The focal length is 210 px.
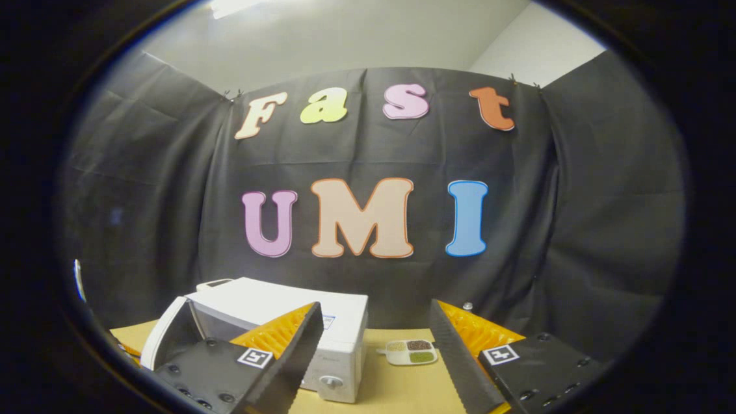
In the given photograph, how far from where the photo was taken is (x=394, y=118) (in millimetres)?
753

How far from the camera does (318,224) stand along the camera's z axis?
749 mm

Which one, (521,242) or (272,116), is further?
(272,116)

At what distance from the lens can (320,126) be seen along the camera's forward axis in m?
0.787

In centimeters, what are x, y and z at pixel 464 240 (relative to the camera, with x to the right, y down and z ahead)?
(34.7, 13.6, 68.4)

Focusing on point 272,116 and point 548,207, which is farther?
point 272,116

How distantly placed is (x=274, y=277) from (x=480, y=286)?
2.705 feet

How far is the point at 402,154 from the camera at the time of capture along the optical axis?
0.737m

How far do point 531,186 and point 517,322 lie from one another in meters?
0.690

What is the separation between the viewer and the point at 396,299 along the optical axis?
0.693 m

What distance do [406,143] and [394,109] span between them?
0.605 ft

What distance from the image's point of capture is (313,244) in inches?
29.32

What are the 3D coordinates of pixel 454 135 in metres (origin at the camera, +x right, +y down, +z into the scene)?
(0.331, -0.320, 0.719)

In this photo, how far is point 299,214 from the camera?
2.495ft

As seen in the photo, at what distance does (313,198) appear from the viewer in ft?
2.493

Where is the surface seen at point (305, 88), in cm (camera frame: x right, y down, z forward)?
(-30.2, -65.1, 82.1)

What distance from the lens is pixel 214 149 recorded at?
0.857 meters

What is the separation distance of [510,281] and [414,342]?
0.468 meters

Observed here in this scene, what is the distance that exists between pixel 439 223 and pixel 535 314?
0.666 metres

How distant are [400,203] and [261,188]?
0.569 m
